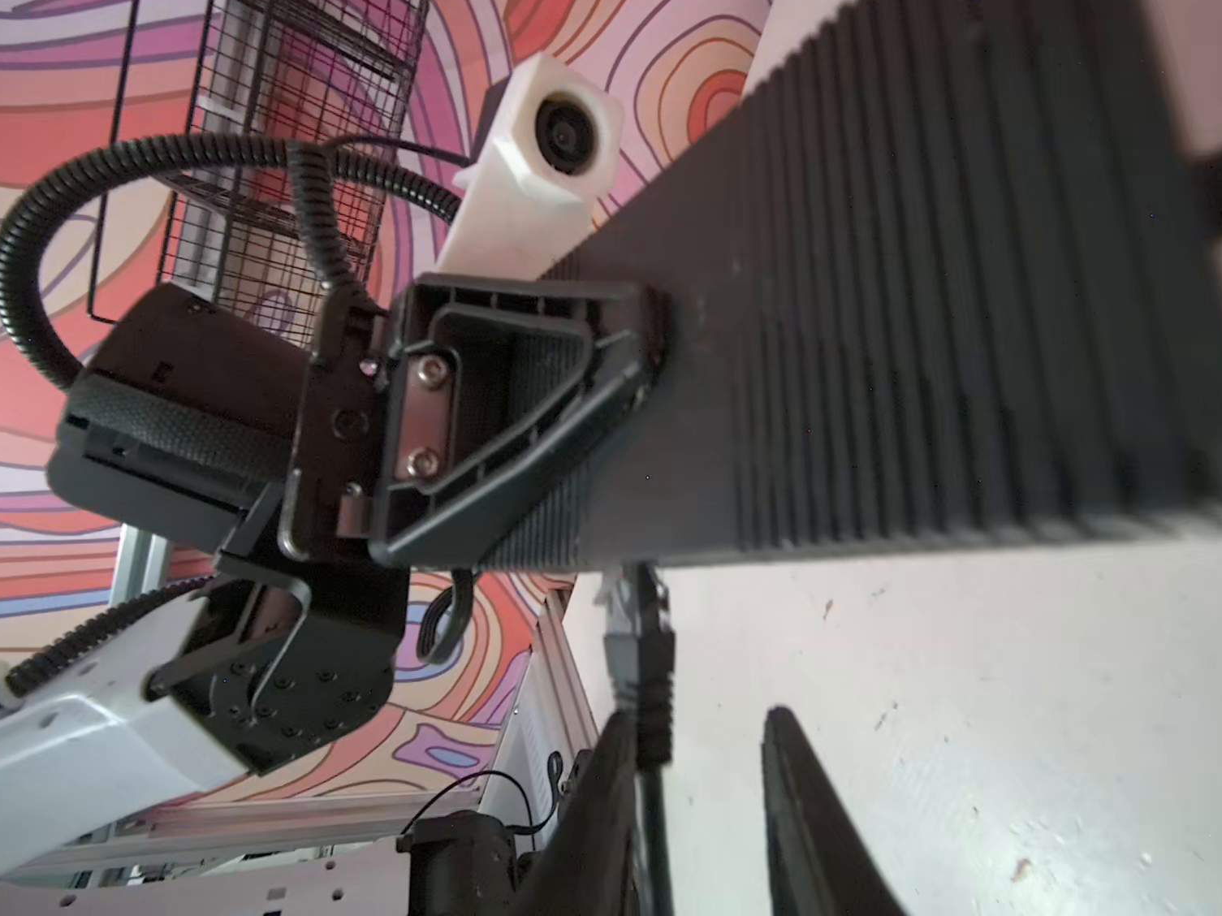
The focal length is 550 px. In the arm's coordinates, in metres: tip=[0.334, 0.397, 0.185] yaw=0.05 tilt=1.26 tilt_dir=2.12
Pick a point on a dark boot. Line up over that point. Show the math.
Dark boot: pixel (645, 683)
Where the gripper would land: (1119, 746)
Offset right in the picture ≈ -0.005 m
Offset up in the picture ≈ 0.009 m
Picture right, in the arm's axes = (cos(yaw), sin(yaw)) = (cos(0.05), sin(0.05)) = (0.999, 0.050)
Picture up, in the arm's axes = (-sin(yaw), cos(yaw)) = (-0.050, 0.999)
Move = offset right × picture right + offset up × picture up = -0.005 × (0.999, 0.050) + 0.009 × (-0.050, 0.999) = (-0.005, 0.009) m
Target = tip + move = (0.334, 0.397) + (-0.005, 0.009) = (0.329, 0.406) m
Length of the move = √((-0.005)² + 0.009²) = 0.010 m
Lined up already (within 0.02 m)? 0.010 < 0.02, so yes
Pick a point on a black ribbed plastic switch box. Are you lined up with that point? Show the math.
Black ribbed plastic switch box: pixel (915, 279)
Where the gripper would land: (1119, 746)
Offset right in the picture ≈ 0.066 m, ignoring height (the point only appears left of the landing spot because of the viewpoint)
Offset up in the picture ≈ 0.040 m
Picture right, in the arm's axes = (cos(yaw), sin(yaw)) = (cos(0.05), sin(0.05)) = (0.999, 0.050)
Picture up, in the arm's axes = (-sin(yaw), cos(yaw)) = (-0.050, 0.999)
Move = offset right × picture right + offset up × picture up = 0.066 × (0.999, 0.050) + 0.040 × (-0.050, 0.999) = (0.064, 0.043) m
Target = tip + move = (0.334, 0.397) + (0.064, 0.043) = (0.398, 0.440) m
Length of the move = √(0.064² + 0.043²) = 0.077 m
Lined up (within 0.02 m)? 0.077 ≥ 0.02, so no
